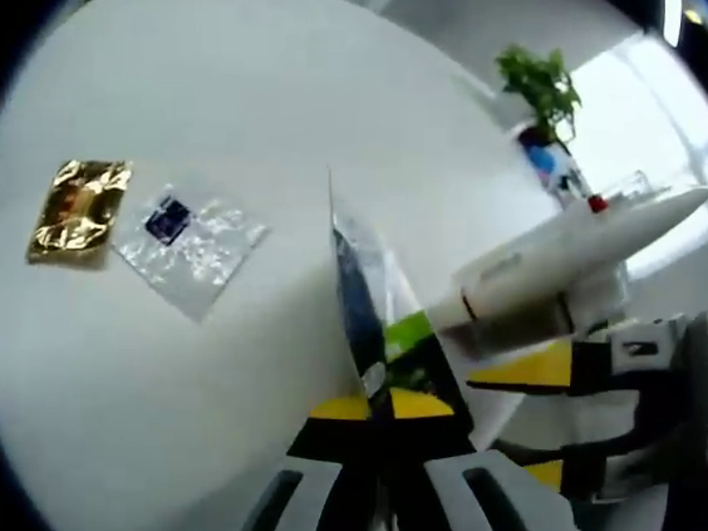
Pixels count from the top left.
Q1. Where along the depth axis is the point at (367,96), counting from the camera?
A: 90.7 centimetres
B: 59.7 centimetres
C: 39.3 centimetres
D: 25.9 centimetres
A1. D

Q2. How much distance separates the camera from the point at (271,136)?
A: 10.8 centimetres
B: 7.2 centimetres
C: 16.4 centimetres
D: 4.8 centimetres
A2. C

Q3. What's the distance between the point at (269,344) and the point at (271,136)?
A: 13.6 centimetres
B: 22.3 centimetres
A3. A

Q4. Say the depth of the point at (565,289).
A: 10.0 centimetres
B: 6.3 centimetres
C: 15.9 centimetres
D: 4.0 centimetres
A4. A

Q5. Would you say the point at (200,465) is behind the point at (497,428), depth-wise, from the camera's view?
A: No
B: Yes
A5. A

Q6. The point at (269,344) vs the point at (433,106), which is nearer the lens?
A: the point at (433,106)
B: the point at (269,344)
A6. B

Q7. I'm wondering how far the point at (433,106) is from the point at (367,96).
A: 10.6 centimetres
B: 16.9 centimetres
A7. B

